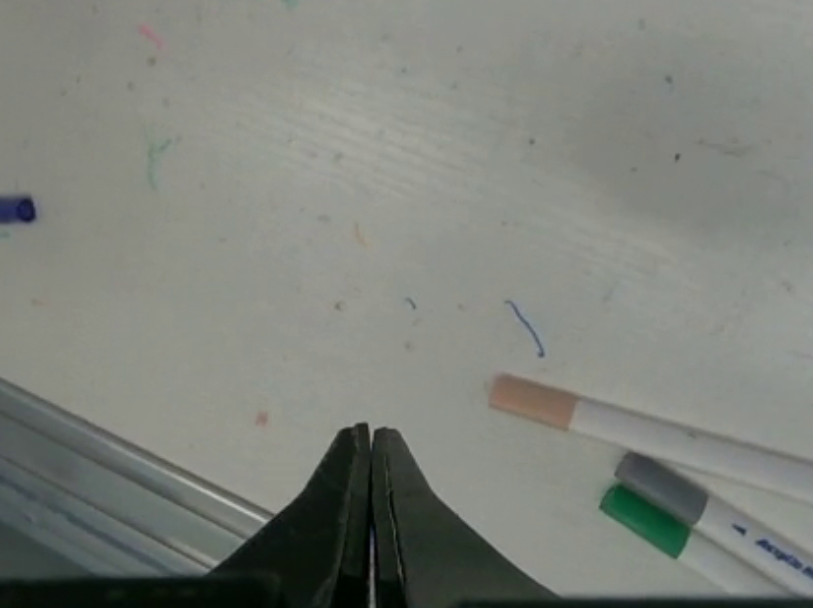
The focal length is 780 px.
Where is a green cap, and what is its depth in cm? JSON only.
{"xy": [638, 520], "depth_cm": 27.6}
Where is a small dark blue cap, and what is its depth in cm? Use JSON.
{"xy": [0, 211], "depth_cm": 35.8}
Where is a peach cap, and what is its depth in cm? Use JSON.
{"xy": [530, 398], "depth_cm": 28.4}
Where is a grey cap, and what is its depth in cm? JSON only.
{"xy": [652, 479], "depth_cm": 27.2}
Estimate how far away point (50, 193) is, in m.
0.355
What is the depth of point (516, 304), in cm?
28.0
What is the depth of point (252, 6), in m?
0.284
